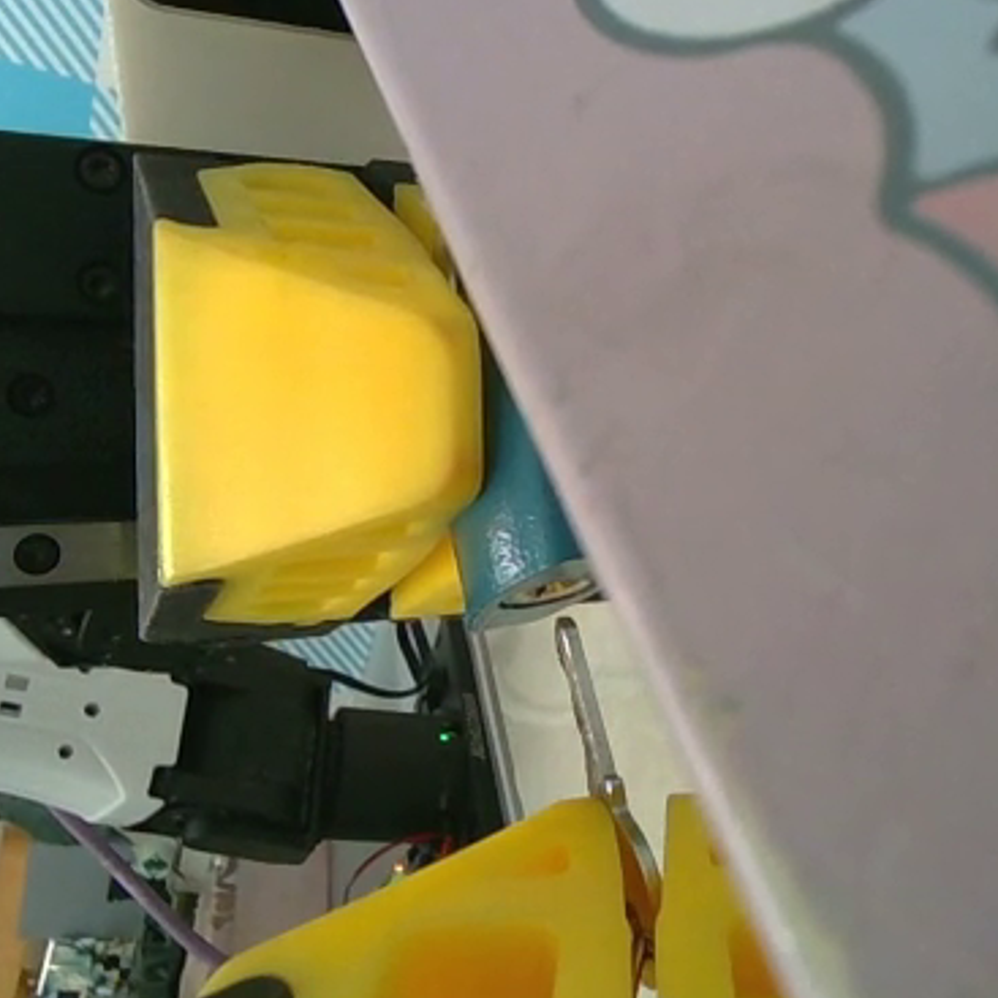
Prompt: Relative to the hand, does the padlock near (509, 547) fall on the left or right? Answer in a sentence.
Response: The padlock near (509, 547) lies to the gripper's left.

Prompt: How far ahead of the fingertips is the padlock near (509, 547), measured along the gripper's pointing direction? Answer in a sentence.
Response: Along the tool axis, the padlock near (509, 547) sits beyond the tool tip by 8 millimeters.

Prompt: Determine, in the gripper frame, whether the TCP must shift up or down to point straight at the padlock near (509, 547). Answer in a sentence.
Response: For pointing at the padlock near (509, 547), the required vertical shift in the end effector's frame is up.

